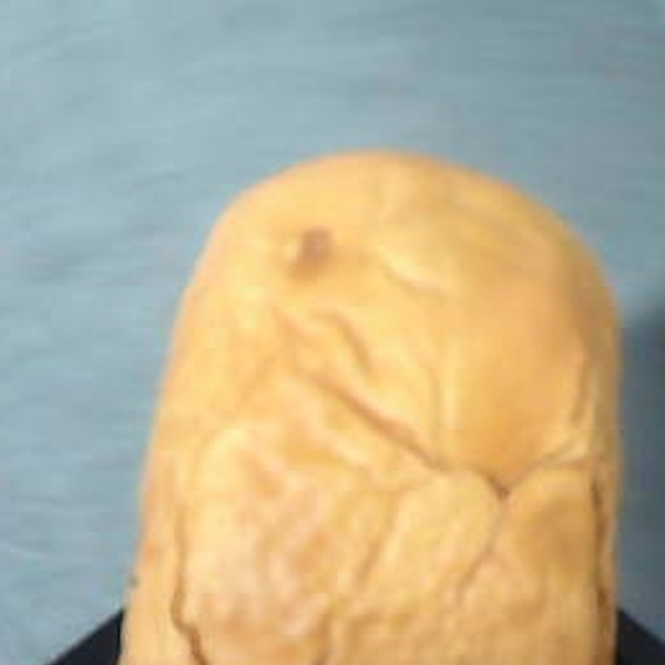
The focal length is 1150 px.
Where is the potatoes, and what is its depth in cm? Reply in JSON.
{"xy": [374, 571], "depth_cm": 8.7}
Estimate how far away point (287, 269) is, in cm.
9.8
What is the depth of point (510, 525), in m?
0.091
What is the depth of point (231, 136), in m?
0.235
